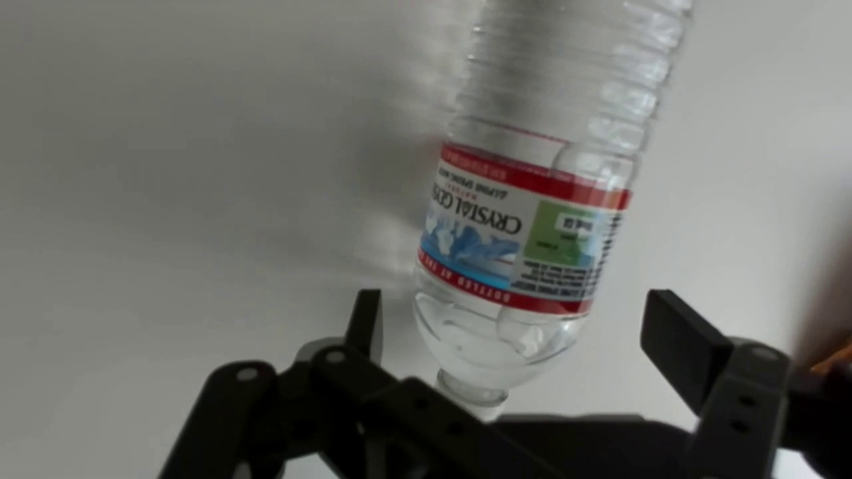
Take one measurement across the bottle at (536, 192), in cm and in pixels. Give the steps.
Physical span ~ 5.9 cm
Edge pixels: (440, 160), (620, 220)
Span in the image = sqrt((620 - 440)**2 + (220 - 160)**2) = 190 px
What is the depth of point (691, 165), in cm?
22.3
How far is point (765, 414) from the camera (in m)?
0.086
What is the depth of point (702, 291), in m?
0.250
